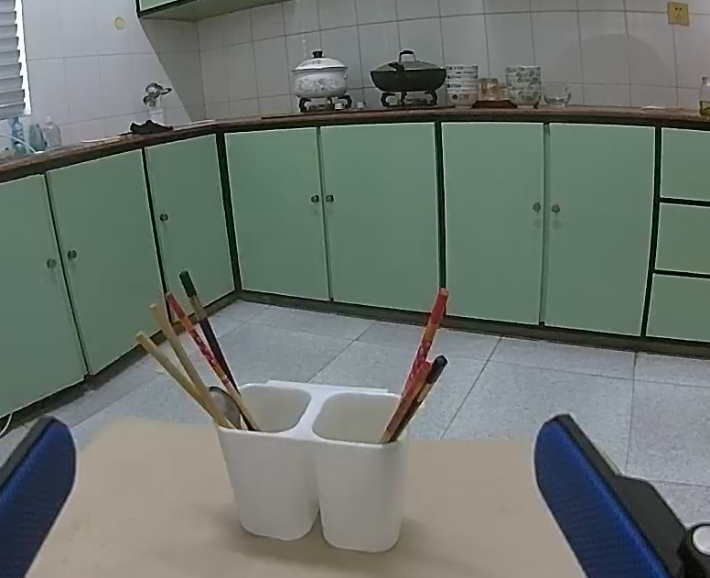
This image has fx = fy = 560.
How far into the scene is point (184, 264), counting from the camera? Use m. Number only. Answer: 2.12
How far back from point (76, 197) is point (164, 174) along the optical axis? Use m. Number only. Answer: 0.37
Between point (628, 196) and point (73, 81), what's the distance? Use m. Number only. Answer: 2.19
